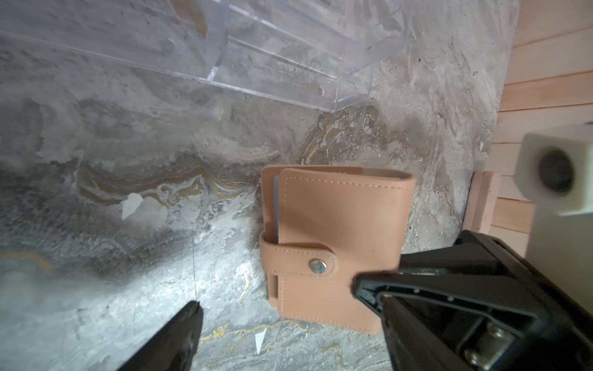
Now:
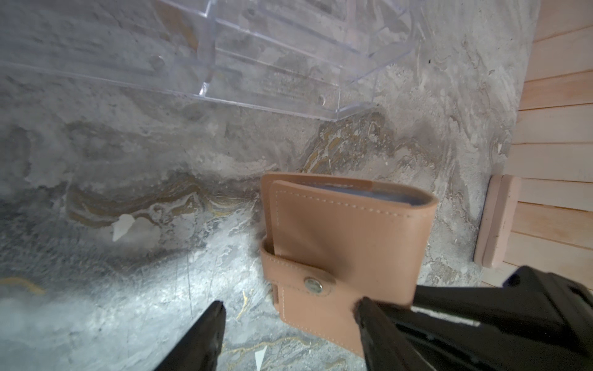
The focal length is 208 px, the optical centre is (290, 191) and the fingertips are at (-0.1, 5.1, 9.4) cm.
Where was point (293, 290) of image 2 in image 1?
[295, 277]
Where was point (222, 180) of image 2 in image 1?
[226, 163]
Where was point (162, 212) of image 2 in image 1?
[169, 193]
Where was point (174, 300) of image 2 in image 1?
[179, 280]
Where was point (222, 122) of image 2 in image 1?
[228, 107]
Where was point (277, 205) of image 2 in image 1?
[286, 191]
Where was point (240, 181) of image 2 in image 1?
[244, 165]
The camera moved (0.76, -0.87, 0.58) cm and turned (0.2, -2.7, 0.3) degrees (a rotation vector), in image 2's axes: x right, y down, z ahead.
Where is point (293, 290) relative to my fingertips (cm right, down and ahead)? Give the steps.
Same point in image 1: (295, 277)
Lens distortion: small, but non-square pixels can throw off triangulation
Depth: about 12.4 cm
Right of the camera: about 0.2 cm
Down from the camera: about 5.5 cm
Offset = (right, down, depth) - fingertips = (0.2, 5.5, 12.4) - (-0.1, 5.1, 9.4) = (0.3, 0.4, 3.0) cm
Would the fingertips close on that exact spot? no
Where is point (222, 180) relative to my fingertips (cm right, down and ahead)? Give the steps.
Same point in image 1: (226, 163)
Lens distortion: small, but non-square pixels can throw off triangulation
Depth: about 12.2 cm
Right of the camera = (x - centre x) * depth / focal length = (222 - 290) * 12.2 / 208 = -4.0 cm
Down from the camera = (y - centre y) * depth / focal length = (180 - 191) * 12.2 / 208 = -0.6 cm
Offset = (right, down, depth) - fingertips = (-4.0, -0.6, 12.2) - (-0.1, 5.1, 9.4) = (-3.9, -5.7, 2.8) cm
Would the fingertips close on that exact spot? no
